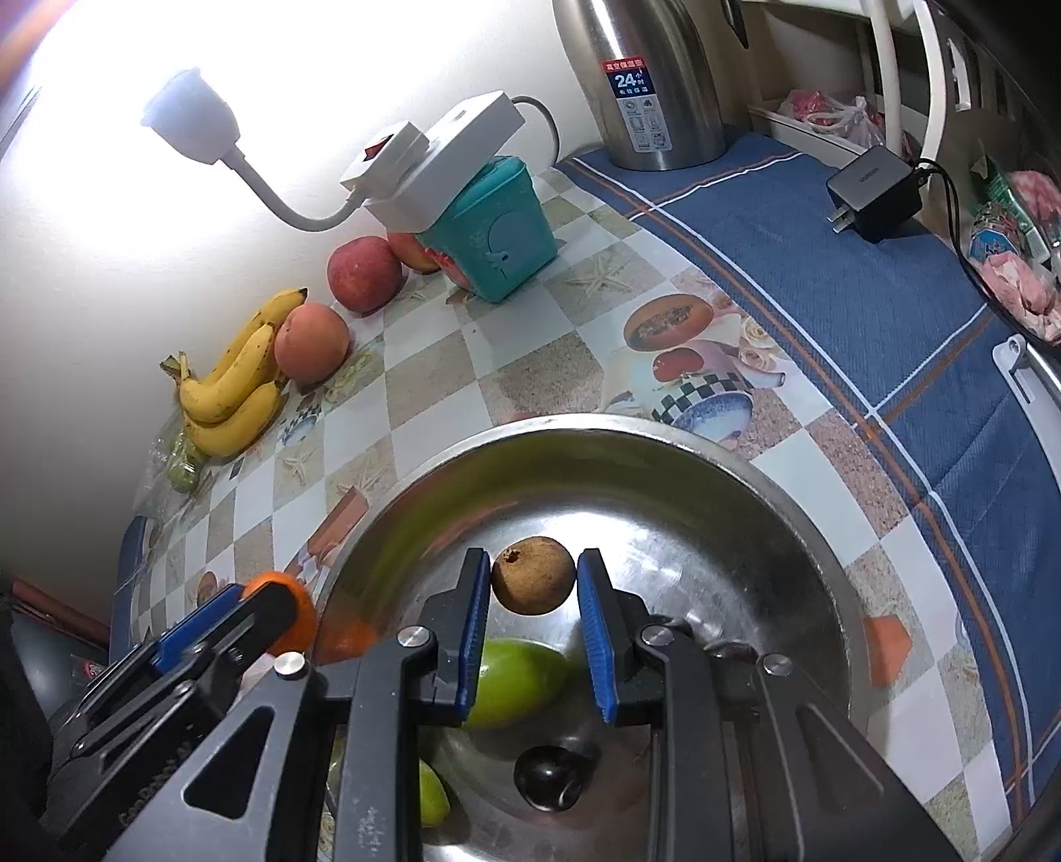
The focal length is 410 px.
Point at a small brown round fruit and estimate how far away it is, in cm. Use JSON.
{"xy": [532, 573], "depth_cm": 11.7}
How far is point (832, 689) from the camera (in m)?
0.085
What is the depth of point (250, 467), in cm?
32.1
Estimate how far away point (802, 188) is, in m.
0.216
